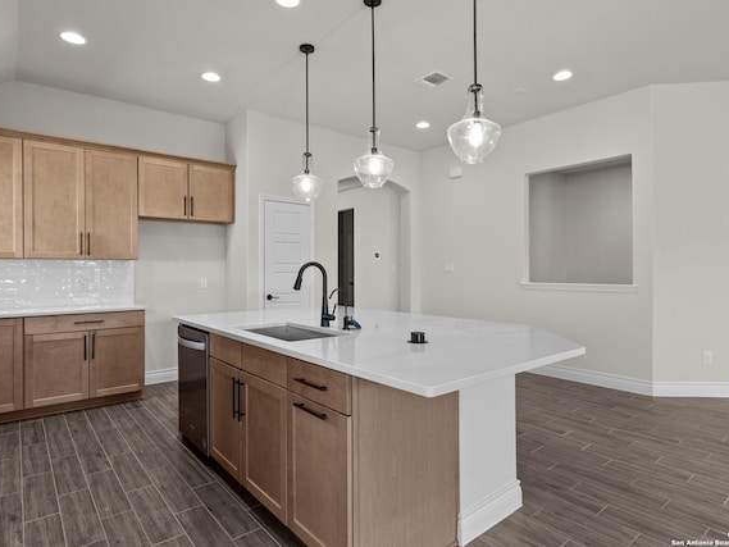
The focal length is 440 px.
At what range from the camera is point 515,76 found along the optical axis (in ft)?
12.7

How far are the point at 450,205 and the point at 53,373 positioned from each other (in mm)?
4643

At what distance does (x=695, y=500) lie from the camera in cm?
225

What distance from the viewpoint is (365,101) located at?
4473mm

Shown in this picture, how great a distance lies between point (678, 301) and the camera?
4070mm

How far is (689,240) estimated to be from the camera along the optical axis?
13.3 ft

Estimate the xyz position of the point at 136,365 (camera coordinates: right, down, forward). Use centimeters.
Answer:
(-205, 83, 403)

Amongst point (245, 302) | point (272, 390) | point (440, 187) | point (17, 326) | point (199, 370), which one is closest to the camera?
point (272, 390)

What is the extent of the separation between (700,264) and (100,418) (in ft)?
17.6

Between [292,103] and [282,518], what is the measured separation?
3.78 metres

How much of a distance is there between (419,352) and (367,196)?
5.52 metres

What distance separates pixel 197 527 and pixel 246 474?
0.30 meters

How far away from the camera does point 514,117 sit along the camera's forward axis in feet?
16.1

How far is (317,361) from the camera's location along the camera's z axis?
1675 mm

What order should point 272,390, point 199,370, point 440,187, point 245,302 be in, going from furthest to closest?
point 440,187
point 245,302
point 199,370
point 272,390

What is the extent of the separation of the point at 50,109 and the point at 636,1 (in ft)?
15.6

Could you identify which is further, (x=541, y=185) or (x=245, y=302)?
(x=541, y=185)

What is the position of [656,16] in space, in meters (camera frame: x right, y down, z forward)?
(1.97, -1.74, 2.96)

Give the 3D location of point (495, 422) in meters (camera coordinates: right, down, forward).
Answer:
(0.61, 0.69, 2.06)

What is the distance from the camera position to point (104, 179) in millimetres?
4054

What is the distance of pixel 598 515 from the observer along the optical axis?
2136mm

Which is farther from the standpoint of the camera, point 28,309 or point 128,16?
point 28,309

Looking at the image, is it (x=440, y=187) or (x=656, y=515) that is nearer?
(x=656, y=515)
